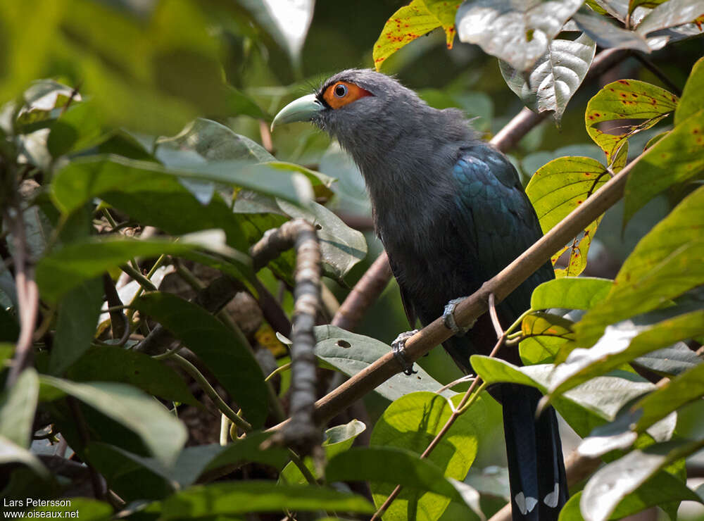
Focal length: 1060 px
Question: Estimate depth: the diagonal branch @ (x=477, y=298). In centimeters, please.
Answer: 74.8 cm

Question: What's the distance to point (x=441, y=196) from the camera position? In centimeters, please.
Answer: 103.6 cm

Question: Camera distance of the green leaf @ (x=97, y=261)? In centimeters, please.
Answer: 55.0 cm

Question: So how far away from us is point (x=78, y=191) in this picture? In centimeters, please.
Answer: 57.5 cm

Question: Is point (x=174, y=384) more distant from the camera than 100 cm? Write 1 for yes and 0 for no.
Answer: 0

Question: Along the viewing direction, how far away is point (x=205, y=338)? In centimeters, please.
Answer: 68.5 cm

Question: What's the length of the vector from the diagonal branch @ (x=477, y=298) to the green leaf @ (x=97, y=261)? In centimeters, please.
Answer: 29.8 cm

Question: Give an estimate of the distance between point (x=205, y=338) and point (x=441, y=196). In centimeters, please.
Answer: 41.2 cm

